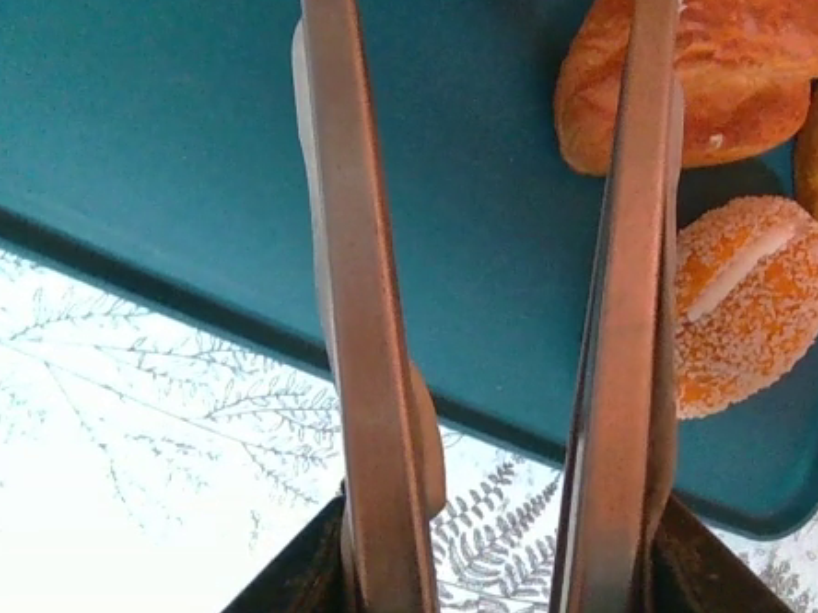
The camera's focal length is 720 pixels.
<question>If the picture were mirrored top-to-bottom, would the sugared oval roll near (748,300) then sit nearer the top edge than the fake bread near (719,6)?
a) no
b) yes</question>
<answer>b)</answer>
<question>If this photo were mirrored left to right, would the fake bread near (719,6) end up on the right half?
a) yes
b) no</question>
<answer>b)</answer>
<question>To push the darker glossy roll near (702,89) aside, should the gripper travel along the left or right part of the frame?
a) right
b) left</question>
<answer>a)</answer>
